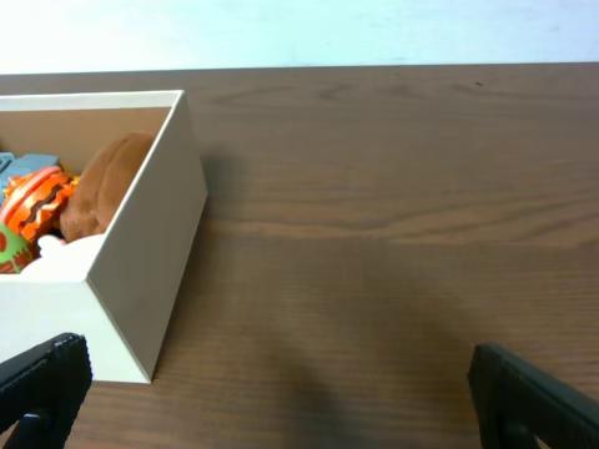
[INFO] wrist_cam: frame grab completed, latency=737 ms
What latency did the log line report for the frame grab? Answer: The log line reported a latency of 737 ms.
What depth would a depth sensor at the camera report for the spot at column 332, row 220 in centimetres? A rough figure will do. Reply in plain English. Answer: The range from the camera to the spot at column 332, row 220 is 35 cm.
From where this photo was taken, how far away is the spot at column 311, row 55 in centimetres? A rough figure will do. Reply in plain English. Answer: The spot at column 311, row 55 is at a depth of 57 cm.
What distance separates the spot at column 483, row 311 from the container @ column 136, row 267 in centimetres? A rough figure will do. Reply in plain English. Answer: Going straight from the spot at column 483, row 311 to the container @ column 136, row 267 covers 22 cm.
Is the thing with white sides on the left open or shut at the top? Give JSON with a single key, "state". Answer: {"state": "open"}
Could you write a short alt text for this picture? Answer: Two dark gripper fingers reach over a brown wooden surface beside a white-sided box of colorful items.
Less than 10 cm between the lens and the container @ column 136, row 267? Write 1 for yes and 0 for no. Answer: 0
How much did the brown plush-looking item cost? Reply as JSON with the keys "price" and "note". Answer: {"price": null, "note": "The photo can't show what it cost, so I can't tell."}
